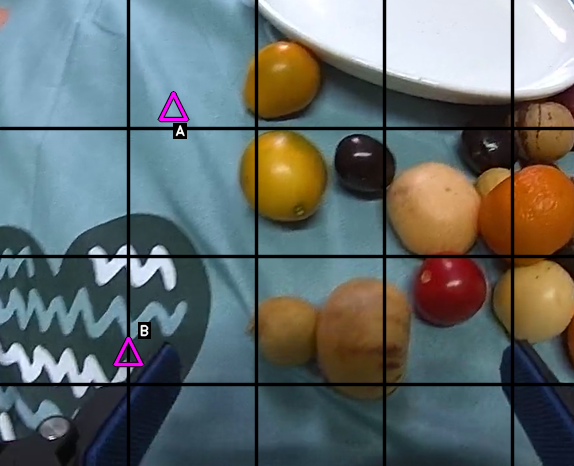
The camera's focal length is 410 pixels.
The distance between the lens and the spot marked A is 21 centimeters.
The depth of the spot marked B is 16 centimeters.
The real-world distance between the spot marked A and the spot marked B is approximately 13 centimeters.
